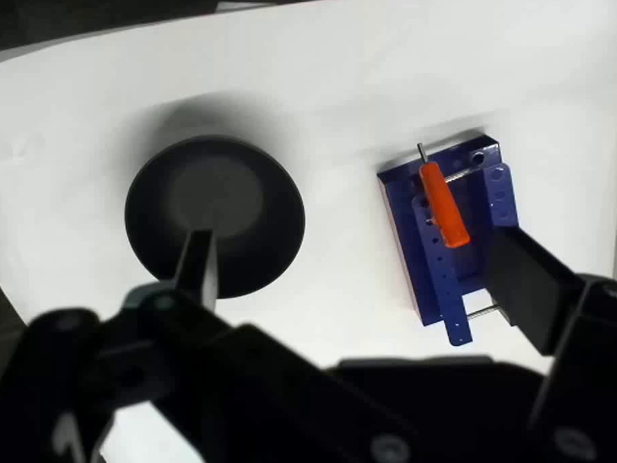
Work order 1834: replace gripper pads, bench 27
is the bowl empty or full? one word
Empty

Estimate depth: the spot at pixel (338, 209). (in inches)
The camera is 21.8 in from the spot at pixel (338, 209).

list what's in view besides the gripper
A bowl, a blue metal rack-like piece and an orange-handled tool on a white tabletop.

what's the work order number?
Work order 1834

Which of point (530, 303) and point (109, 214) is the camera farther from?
I'd go with point (109, 214).

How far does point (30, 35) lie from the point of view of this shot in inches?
45.3 in, roughly.

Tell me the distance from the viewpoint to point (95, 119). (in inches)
Roughly 19.5 in.

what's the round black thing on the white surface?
It's a black bowl.

